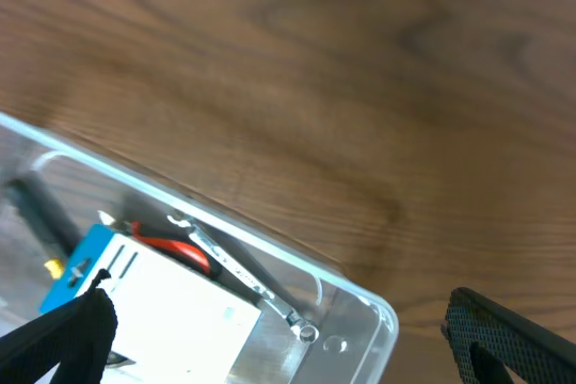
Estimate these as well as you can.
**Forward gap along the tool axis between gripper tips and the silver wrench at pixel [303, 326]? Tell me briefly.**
Around 16.0 centimeters forward.

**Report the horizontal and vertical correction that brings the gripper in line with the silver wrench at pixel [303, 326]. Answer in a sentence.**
You'd go 2.2 centimeters right and 16.9 centimeters down.

